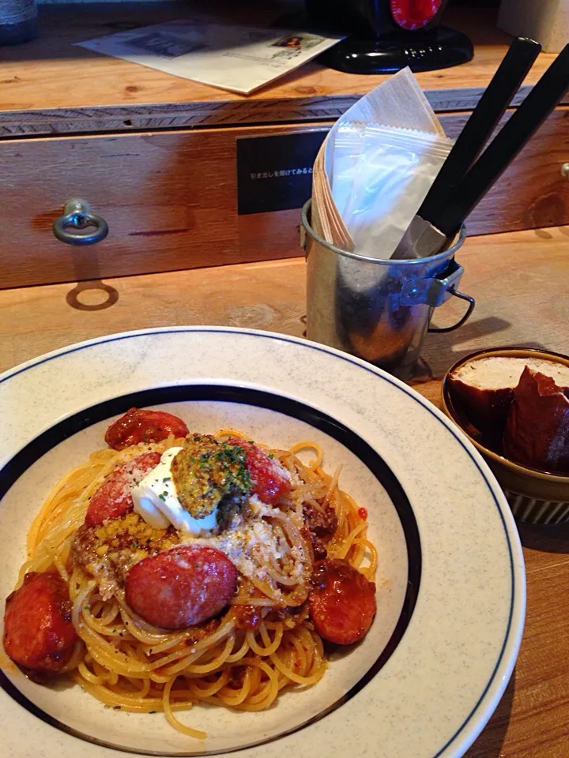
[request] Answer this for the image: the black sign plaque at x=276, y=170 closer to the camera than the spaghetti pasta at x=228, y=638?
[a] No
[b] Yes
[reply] a
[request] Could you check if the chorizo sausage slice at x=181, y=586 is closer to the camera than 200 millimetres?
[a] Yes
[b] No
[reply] b
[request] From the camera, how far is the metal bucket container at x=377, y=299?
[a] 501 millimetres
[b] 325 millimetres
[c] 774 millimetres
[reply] a
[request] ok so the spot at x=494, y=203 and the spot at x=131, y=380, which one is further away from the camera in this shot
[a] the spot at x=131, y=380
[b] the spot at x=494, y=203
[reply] b
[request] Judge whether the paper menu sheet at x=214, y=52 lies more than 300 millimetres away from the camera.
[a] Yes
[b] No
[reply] a
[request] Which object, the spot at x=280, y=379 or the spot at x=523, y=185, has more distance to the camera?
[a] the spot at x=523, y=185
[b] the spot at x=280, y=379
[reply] a
